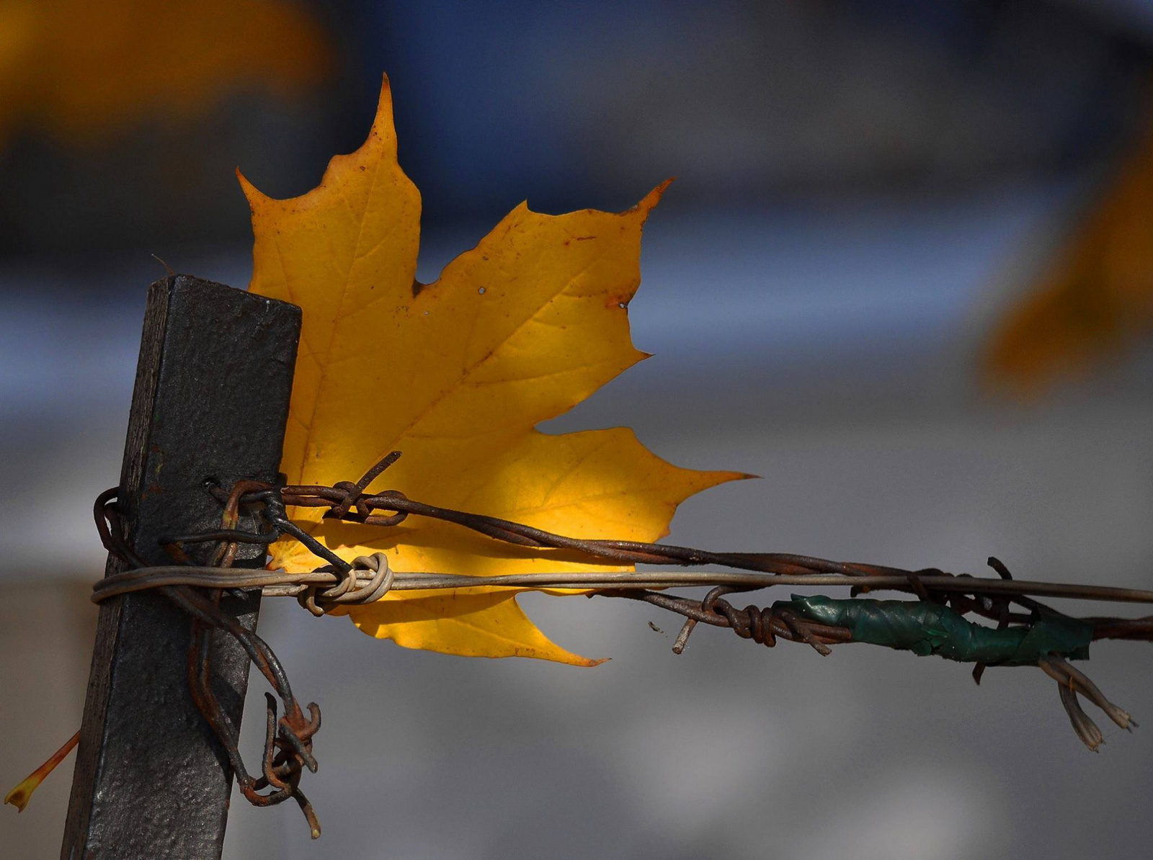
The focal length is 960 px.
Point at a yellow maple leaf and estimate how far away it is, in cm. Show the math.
Pixel: (457, 387)
Opposite edges: (383, 88), (576, 664)
Size in pixels = √((576 − 383)² + (664 − 88)²) = 607 px
Physical size ≈ 11.5 cm
Depth = focal length × physical size / size in pixels = 960 × 11.5 / 607 = 18.2 cm
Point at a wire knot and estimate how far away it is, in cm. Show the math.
Pixel: (351, 587)
Opposite edges: (303, 606), (391, 568)
Size in pixels = √((391 − 303)² + (606 − 568)²) = 96 px
Physical size ≈ 1.6 cm
Depth = focal length × physical size / size in pixels = 960 × 1.6 / 96 = 16.0 cm
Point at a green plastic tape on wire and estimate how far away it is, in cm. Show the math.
Pixel: (945, 629)
Opposite edges: (772, 606), (1087, 648)
Size in pixels = √((1087 − 772)² + (648 − 606)²) = 318 px
Physical size ≈ 5.9 cm
Depth = focal length × physical size / size in pixels = 960 × 5.9 / 318 = 17.8 cm
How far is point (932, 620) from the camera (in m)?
0.18
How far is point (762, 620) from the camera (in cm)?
17.5
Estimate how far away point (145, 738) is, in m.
0.16
